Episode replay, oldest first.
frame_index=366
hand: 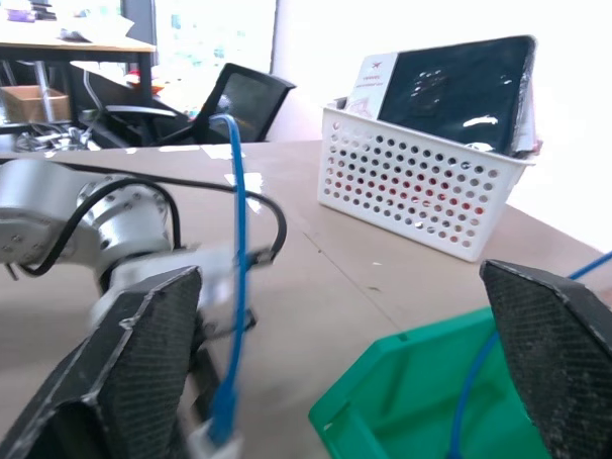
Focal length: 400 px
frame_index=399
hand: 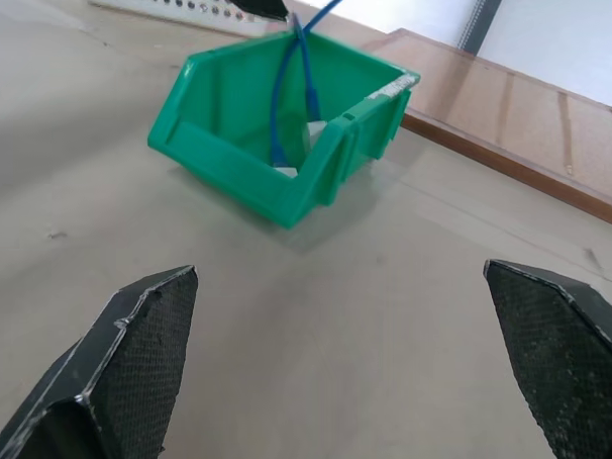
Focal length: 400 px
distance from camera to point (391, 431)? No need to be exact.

Looks like 7 in.

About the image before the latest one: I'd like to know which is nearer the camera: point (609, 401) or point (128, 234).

Should be point (609, 401).

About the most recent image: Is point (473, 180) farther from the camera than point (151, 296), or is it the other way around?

Point (473, 180) is more distant.

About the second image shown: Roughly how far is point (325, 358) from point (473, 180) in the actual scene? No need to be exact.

roughly 9 in

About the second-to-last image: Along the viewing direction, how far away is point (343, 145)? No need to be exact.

About 19 in.

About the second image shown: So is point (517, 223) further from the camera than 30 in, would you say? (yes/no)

No.

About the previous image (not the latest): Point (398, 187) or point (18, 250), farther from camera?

Point (398, 187) sits farther back.

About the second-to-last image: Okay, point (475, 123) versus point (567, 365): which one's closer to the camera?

The closer one is point (567, 365).

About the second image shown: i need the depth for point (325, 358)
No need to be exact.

That's 7 in.

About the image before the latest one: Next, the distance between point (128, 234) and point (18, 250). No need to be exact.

They're about 3 in apart.

